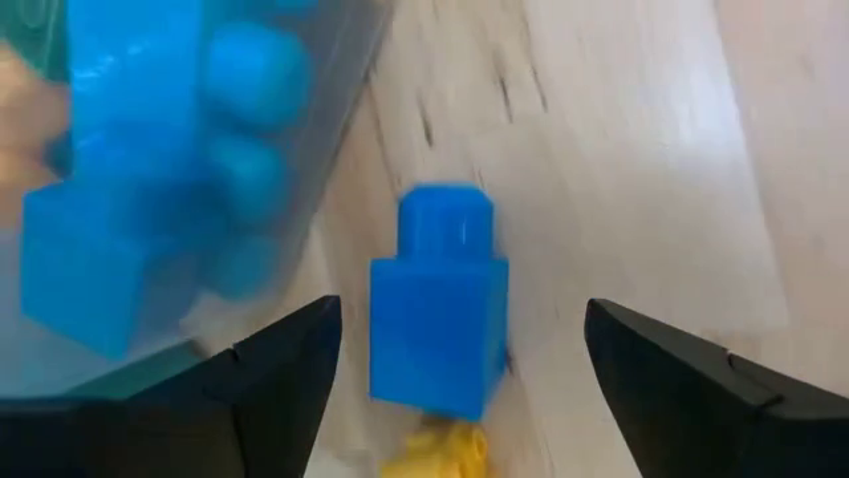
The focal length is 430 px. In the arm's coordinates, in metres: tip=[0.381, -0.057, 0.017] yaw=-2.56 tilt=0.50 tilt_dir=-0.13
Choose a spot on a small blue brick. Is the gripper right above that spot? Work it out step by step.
Small blue brick: at (438, 287)
Going straight down, the gripper lands at: (466, 313)
Error right in the picture ≈ -0.007 m
Error up in the picture ≈ 0.007 m
Picture right, in the arm's axes = (cos(yaw), sin(yaw)) = (cos(-2.56), sin(-2.56)) = (-0.836, -0.549)
Picture up, in the arm's axes = (-sin(yaw), cos(yaw)) = (0.549, -0.836)
Move = error right × picture right + error up × picture up = -0.007 × (-0.836, -0.549) + 0.007 × (0.549, -0.836) = (0.010, -0.002) m
Goal = tip + move = (0.381, -0.057) + (0.010, -0.002) = (0.391, -0.059) m
Length of the move = √(0.010² + (-0.002)²) = 0.010 m
Lined up (within 0.02 m)? 0.010 < 0.02, so yes
